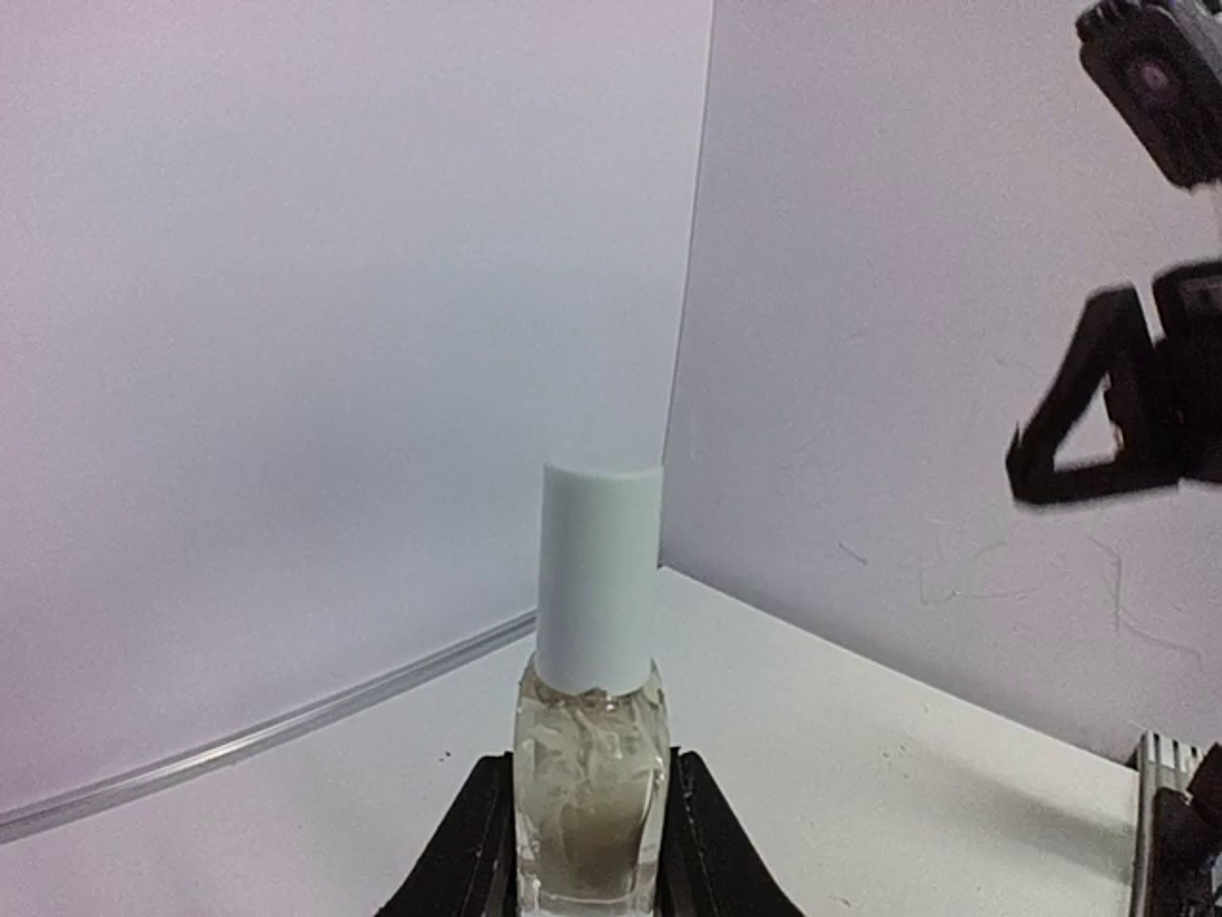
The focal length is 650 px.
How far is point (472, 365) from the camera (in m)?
0.629
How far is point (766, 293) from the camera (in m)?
0.786
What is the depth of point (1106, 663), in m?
0.550
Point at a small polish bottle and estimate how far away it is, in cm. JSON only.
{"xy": [592, 736], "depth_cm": 7.9}
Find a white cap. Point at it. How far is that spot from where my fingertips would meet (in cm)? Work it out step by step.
Where the fingertips would meet: at (596, 775), depth ~ 9.4 cm
White cap: at (600, 516), depth ~ 7.8 cm
Forward = object depth - fingertip depth = 7.8 - 9.4 = -1.6 cm
Right of the fingertips ~ 0.0 cm
Down from the fingertips ~ -4.3 cm
Straight-line distance = sqrt(forward**2 + right**2 + down**2) = sqrt((-1.6)**2 + 0.0**2 + (-4.3)**2) = 4.6 cm
